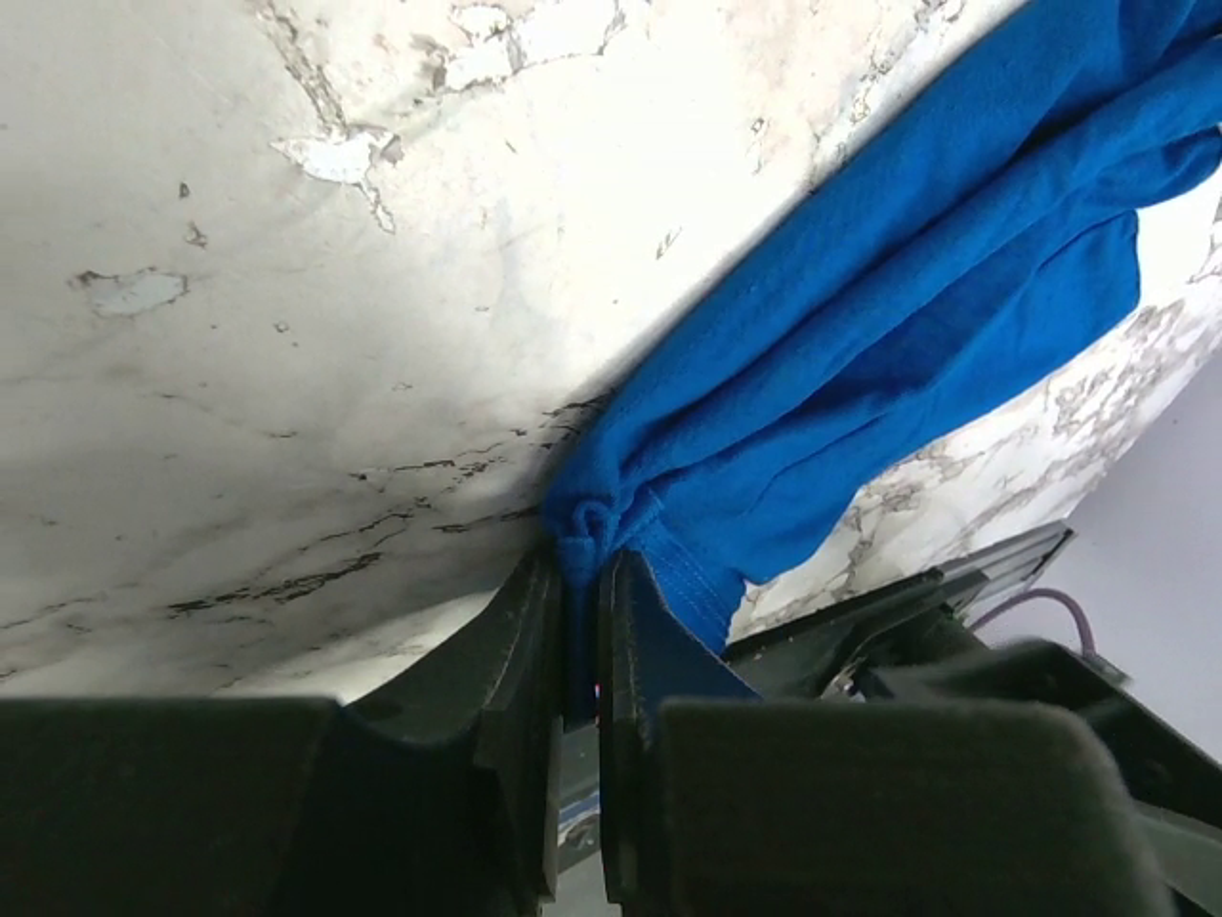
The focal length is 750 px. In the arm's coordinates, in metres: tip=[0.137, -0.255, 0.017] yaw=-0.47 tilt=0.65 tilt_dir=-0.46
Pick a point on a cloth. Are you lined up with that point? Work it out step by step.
Cloth: at (583, 574)
Going straight down, the gripper lands at: (562, 538)
Offset right in the image ≈ -0.008 m (measured parallel to the ground, though from here the point appears right of the landing spot)
Offset up in the image ≈ 0.020 m (measured parallel to the ground, though from here the point appears below the landing spot)
Image right, in the arm's axes = (cos(yaw), sin(yaw)) = (cos(-0.47), sin(-0.47)) = (0.892, -0.453)
Image up, in the arm's axes = (-sin(yaw), cos(yaw)) = (0.453, 0.892)
Move = offset right × image right + offset up × image up = -0.008 × (0.892, -0.453) + 0.020 × (0.453, 0.892) = (0.002, 0.021) m
Goal = tip + move = (0.137, -0.255) + (0.002, 0.021) = (0.139, -0.234) m
Distance to move = √(0.002² + 0.021²) = 0.021 m
Lined up (within 0.02 m)? 0.021 ≥ 0.02, so no
